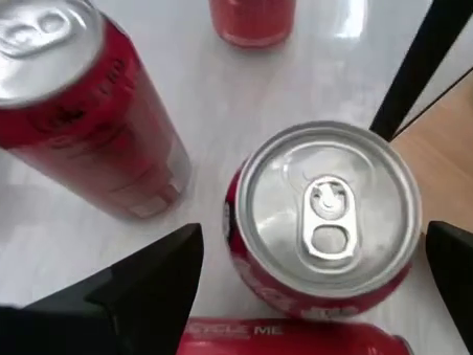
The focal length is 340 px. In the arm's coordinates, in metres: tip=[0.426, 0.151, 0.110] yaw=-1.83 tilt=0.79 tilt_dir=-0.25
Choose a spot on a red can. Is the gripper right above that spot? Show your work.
Red can: pixel (294, 351)
Spot straight below the gripper: (314, 245)
Error right in the image ~ -0.005 m
Error up in the image ~ -0.031 m
Image right, in the arm's axes = (cos(yaw), sin(yaw)) = (cos(-1.83), sin(-1.83)) = (-0.256, -0.967)
Image up, in the arm's axes = (-sin(yaw), cos(yaw)) = (0.967, -0.256)
Move = error right * image right + error up * image up = -0.005 * (-0.256, -0.967) + (-0.031) * (0.967, -0.256) = (-0.029, 0.013) m
New position = tip + move = (0.426, 0.151) + (-0.029, 0.013) = (0.397, 0.164) m
Length of the move = sqrt((-0.029)**2 + 0.013**2) = 0.032 m
Lined up (within 0.02 m)? 0.032 >= 0.02, so no
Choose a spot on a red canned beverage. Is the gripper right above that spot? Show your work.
Red canned beverage: pixel (321, 214)
Spot straight below the gripper: (314, 245)
Error right in the image ~ 0.001 m
Error up in the image ~ 0.005 m
Image right, in the arm's axes = (cos(yaw), sin(yaw)) = (cos(-1.83), sin(-1.83)) = (-0.256, -0.967)
Image up, in the arm's axes = (-sin(yaw), cos(yaw)) = (0.967, -0.256)
Move = error right * image right + error up * image up = 0.001 * (-0.256, -0.967) + 0.005 * (0.967, -0.256) = (0.005, -0.002) m
New position = tip + move = (0.426, 0.151) + (0.005, -0.002) = (0.431, 0.149) m
Length of the move = sqrt(0.005**2 + (-0.002)**2) = 0.005 m
Lined up (within 0.02 m)? 0.005 < 0.02, so yes
